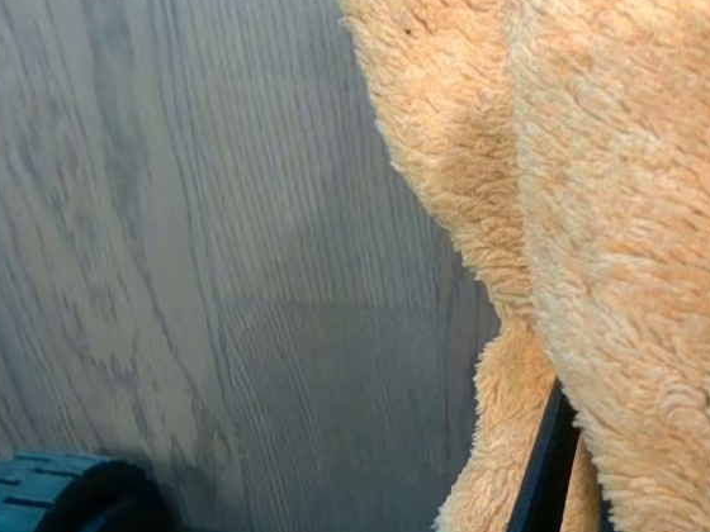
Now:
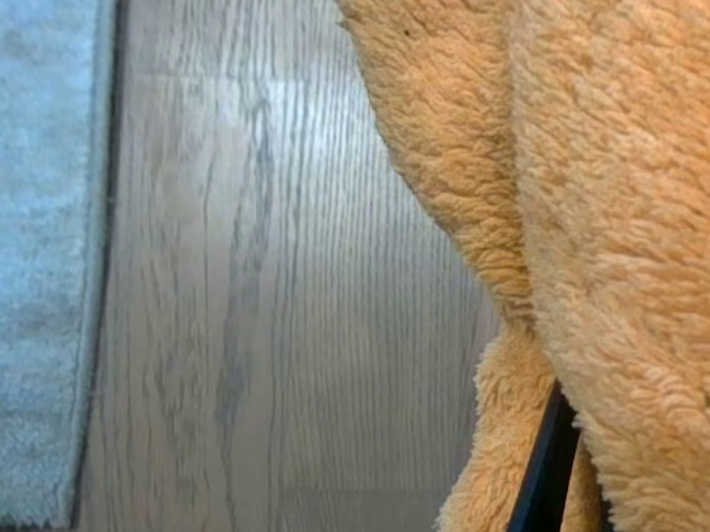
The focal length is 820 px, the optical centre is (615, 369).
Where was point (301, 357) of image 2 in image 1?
[207, 126]
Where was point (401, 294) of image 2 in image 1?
[329, 29]
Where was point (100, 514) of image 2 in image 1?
[8, 329]
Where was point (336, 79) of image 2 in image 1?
out of view
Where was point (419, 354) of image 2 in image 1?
[366, 120]
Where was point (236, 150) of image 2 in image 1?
out of view
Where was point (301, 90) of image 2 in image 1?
out of view
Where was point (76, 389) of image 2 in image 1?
out of view
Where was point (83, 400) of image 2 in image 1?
out of view
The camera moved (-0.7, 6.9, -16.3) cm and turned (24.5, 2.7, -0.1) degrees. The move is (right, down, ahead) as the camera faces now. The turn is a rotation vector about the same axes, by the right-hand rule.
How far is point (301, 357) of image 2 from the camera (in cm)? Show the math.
Same point in image 1: (207, 126)
Lens distortion: small
Without the rotation = (207, 126) rotated by (-24.5, -2.7, 0.1) degrees = (172, 482)
Parallax in x = 172 - 301 = -129 px
Pixels from centre = 172 - 615 = -443 px
Depth = (focal length · move right - pixels from centre · move ahead) / parallax = (820 · (-0.7) - (-443) · (-16.3)) / (-129) = (-574 - 7220.9) / (-129) = -7794.9 / (-129) = 60.4 cm
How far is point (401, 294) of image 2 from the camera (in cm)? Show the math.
Same point in image 1: (329, 29)
Lens distortion: small
Without the rotation = (329, 29) rotated by (-24.5, -2.7, 0.1) degrees = (309, 395)
Parallax in y = 395 - 294 = 101 px
Pixels from centre = 395 - 369 = 26 px
Depth = (focal length · move down - pixels from centre · move ahead) / parallax = (820 · 6.9 - 26 · (-16.3)) / 101 = (5658 - (-423.8)) / 101 = 6081.8 / 101 = 60.2 cm
